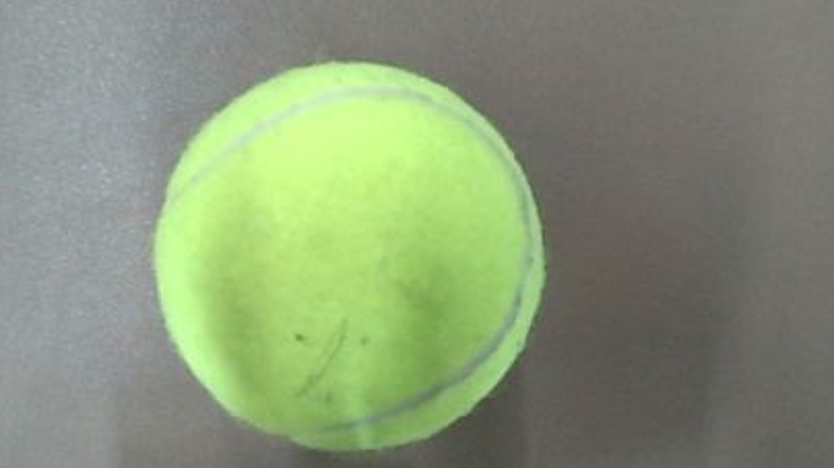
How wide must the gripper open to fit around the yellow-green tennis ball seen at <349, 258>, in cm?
6.2 cm.
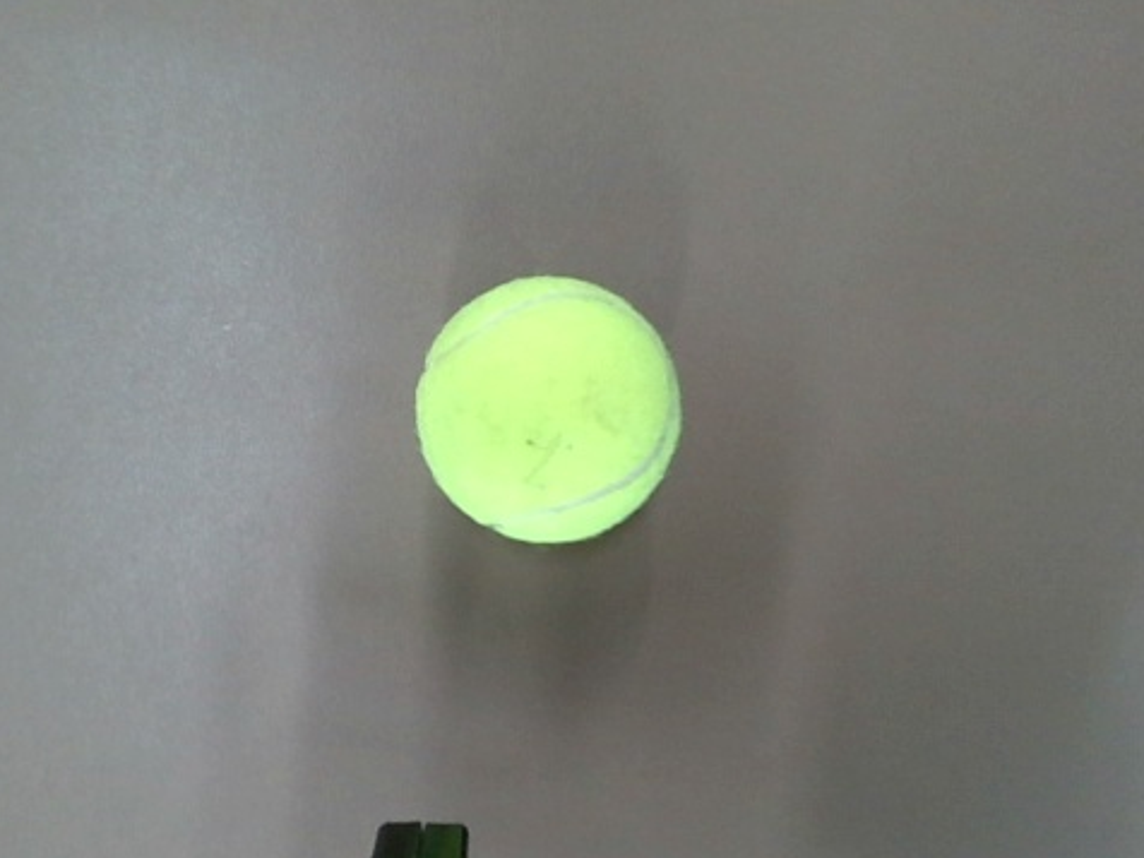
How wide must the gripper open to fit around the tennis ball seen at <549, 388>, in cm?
6.3 cm.
